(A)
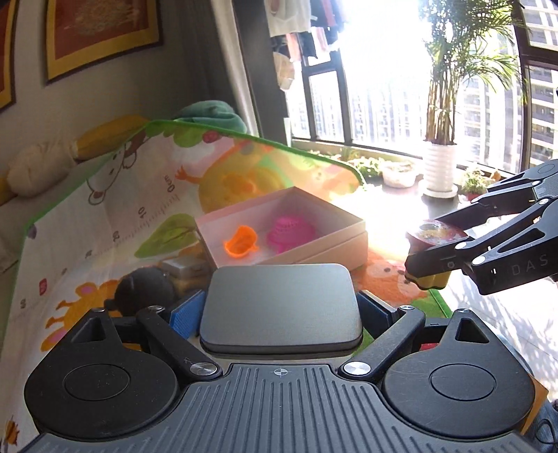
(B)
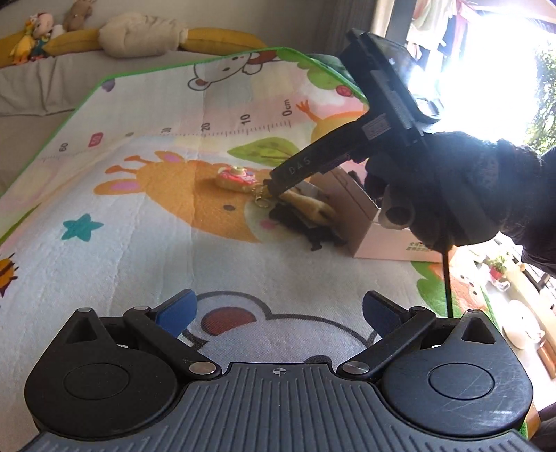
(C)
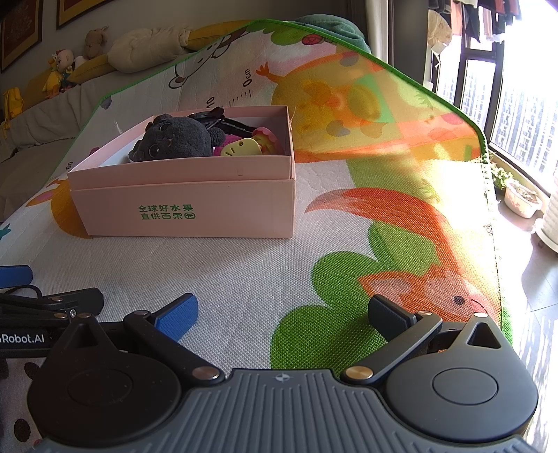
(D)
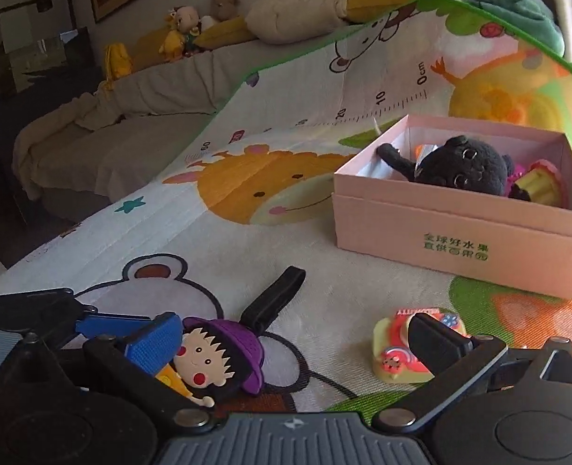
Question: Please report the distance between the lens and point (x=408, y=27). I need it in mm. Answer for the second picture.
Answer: 886

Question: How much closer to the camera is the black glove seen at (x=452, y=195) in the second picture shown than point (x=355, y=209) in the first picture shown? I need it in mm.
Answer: 329

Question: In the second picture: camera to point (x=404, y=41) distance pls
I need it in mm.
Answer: 932

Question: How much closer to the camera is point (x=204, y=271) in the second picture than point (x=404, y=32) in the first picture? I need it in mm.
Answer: 1341

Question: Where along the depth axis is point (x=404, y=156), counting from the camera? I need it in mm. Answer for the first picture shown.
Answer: 2256

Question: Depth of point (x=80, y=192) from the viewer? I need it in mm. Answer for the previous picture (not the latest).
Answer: 175

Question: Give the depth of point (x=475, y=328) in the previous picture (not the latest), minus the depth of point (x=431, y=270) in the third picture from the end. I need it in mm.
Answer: -255

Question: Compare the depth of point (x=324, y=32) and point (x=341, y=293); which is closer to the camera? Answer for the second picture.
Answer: point (x=341, y=293)

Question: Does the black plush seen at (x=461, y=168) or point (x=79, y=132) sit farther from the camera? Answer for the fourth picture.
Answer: point (x=79, y=132)

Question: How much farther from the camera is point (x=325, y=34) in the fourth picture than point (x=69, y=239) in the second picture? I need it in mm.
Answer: 921

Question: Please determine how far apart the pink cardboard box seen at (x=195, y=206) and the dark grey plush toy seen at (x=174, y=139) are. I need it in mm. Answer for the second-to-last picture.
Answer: 55

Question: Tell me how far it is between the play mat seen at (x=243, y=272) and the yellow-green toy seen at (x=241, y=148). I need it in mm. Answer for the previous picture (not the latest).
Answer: 107

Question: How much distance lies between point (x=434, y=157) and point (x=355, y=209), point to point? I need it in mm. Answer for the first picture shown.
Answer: 1494

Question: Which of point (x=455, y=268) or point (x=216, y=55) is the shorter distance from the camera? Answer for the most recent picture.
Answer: point (x=455, y=268)

